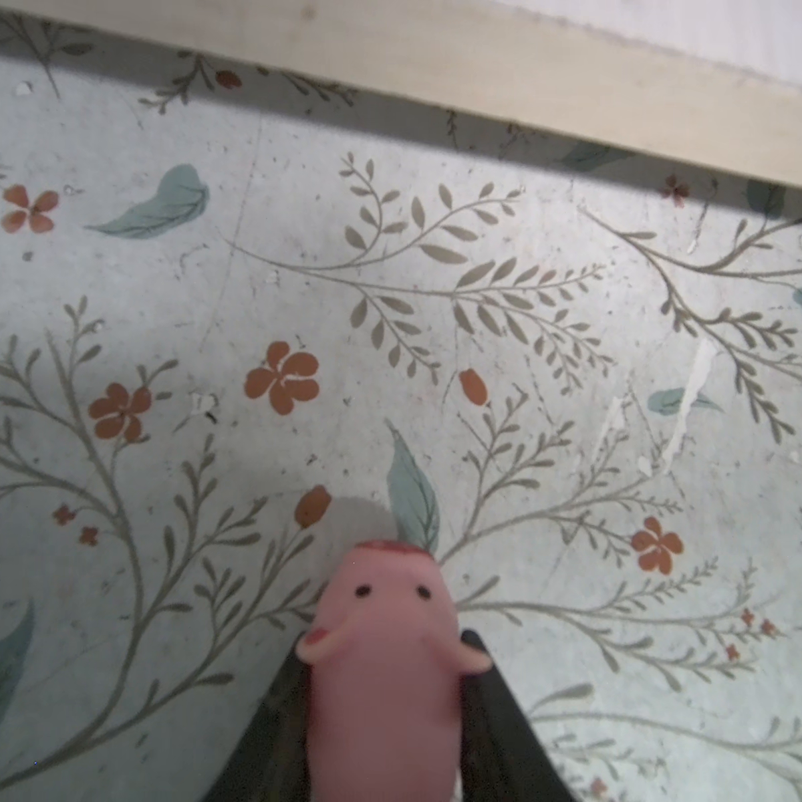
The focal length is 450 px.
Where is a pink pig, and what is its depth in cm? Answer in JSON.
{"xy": [383, 649], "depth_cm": 7.7}
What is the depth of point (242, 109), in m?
0.119
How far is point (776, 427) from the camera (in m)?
0.133
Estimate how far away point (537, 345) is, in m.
0.123
